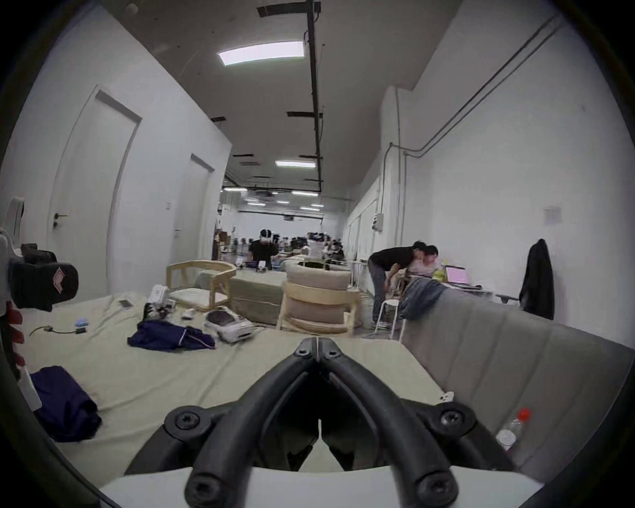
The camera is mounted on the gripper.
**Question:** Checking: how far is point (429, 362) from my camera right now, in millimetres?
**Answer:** 640 millimetres

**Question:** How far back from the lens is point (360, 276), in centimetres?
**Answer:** 526.4 centimetres

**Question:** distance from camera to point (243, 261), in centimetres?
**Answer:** 299.9 centimetres

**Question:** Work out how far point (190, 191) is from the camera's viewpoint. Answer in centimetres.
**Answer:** 275.7 centimetres

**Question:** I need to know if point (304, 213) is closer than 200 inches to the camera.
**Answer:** No

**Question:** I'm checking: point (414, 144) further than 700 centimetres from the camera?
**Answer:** No

